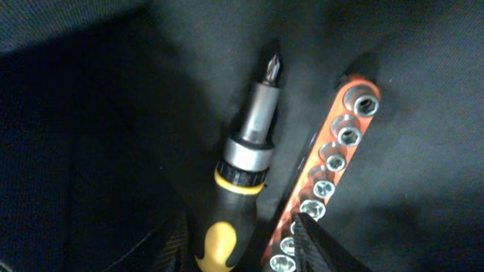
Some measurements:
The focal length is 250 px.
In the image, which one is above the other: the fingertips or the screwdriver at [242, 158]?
In the image, the screwdriver at [242, 158] is above the fingertips.

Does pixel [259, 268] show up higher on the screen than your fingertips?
No.

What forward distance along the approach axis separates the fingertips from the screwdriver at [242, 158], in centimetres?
Around 1.9 centimetres to go.

